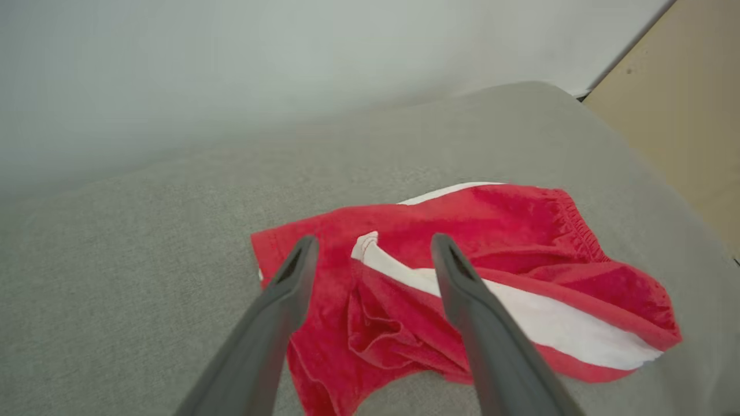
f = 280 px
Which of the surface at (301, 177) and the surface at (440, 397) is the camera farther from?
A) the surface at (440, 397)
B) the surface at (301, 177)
B)
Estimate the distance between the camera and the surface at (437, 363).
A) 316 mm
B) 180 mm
B)
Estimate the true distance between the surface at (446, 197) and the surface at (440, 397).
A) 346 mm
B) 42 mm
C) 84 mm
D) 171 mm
D)
